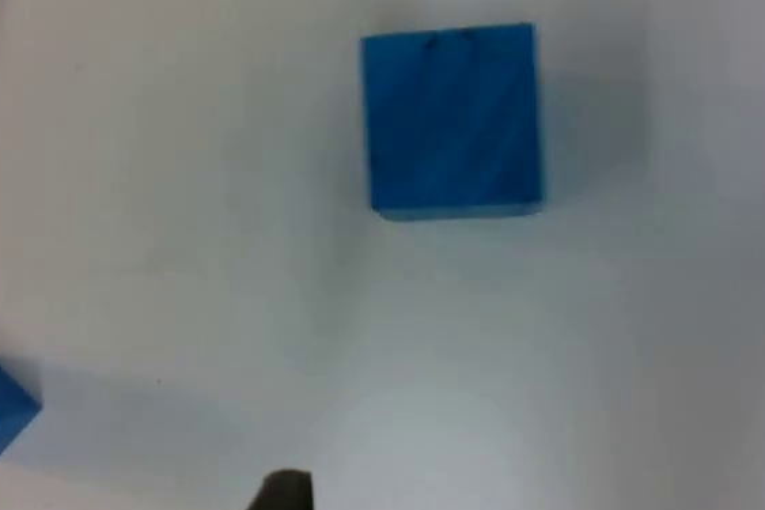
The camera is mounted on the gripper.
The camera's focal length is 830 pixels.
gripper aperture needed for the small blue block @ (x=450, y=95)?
4.7 cm
